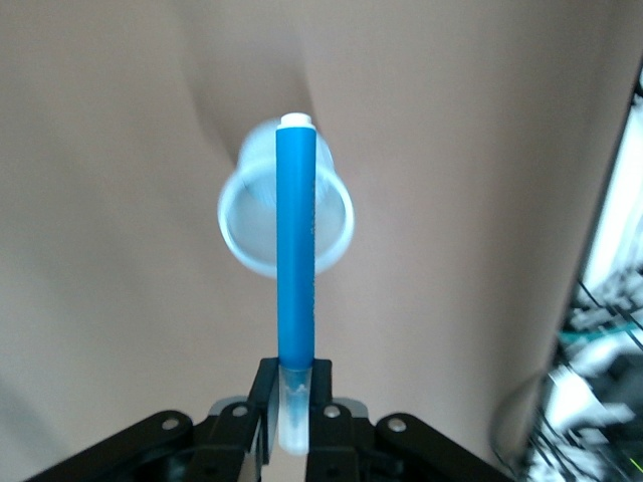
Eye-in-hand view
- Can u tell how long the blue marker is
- 13 cm or so.
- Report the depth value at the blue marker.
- It's 13 cm away.
